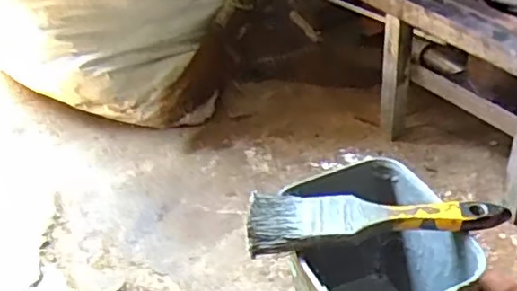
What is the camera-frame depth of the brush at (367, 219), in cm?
45.2
